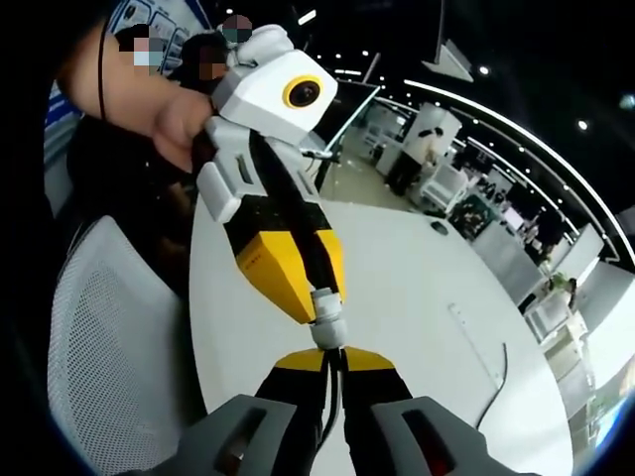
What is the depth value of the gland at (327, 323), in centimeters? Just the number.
10.1
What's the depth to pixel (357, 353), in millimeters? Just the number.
94
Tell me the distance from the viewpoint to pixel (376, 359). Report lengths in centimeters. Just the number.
8.6
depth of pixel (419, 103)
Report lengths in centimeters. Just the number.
398.9
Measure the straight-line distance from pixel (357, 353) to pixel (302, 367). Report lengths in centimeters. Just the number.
3.0
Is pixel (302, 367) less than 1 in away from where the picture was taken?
no
